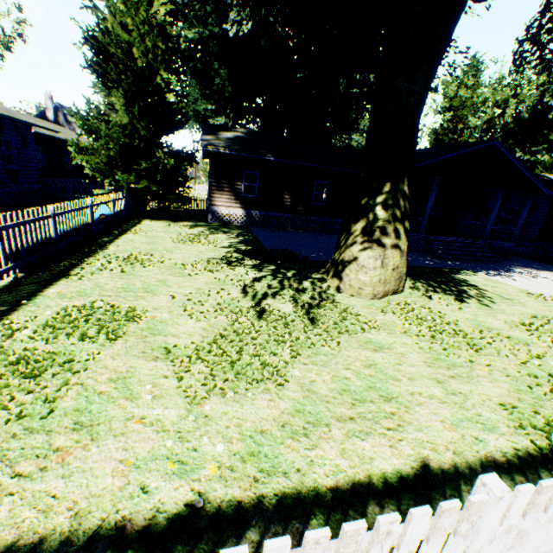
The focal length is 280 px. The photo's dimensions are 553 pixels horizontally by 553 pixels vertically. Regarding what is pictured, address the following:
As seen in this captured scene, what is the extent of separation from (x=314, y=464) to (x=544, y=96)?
142ft

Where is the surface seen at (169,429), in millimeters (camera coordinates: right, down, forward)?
(-1241, 1774, 3217)

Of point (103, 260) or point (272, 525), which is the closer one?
point (272, 525)

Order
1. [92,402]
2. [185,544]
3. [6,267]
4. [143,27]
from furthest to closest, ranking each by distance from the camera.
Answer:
[143,27]
[6,267]
[92,402]
[185,544]

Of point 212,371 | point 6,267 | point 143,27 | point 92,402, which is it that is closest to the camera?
point 92,402

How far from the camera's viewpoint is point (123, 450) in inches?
114

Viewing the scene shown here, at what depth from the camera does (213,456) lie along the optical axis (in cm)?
296

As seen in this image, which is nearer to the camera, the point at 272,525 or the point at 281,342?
the point at 272,525

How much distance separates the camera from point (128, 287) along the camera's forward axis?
6.89 meters

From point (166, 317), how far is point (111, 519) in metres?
3.67

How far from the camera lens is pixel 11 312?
17.0ft

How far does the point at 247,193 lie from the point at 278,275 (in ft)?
68.1

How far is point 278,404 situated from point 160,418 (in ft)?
4.92

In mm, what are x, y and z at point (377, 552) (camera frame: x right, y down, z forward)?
(531, 1457, 1459)

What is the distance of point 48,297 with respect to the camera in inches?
232

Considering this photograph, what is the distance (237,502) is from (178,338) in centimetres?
299

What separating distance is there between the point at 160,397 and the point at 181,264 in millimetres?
5957

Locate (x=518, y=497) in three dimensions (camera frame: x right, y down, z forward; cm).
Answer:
(143, 131, 164)

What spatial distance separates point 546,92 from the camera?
93.0 feet

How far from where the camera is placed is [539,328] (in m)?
7.56

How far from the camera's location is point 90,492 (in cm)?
250

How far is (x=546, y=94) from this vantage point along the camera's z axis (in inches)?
1083

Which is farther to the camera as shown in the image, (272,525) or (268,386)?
(268,386)
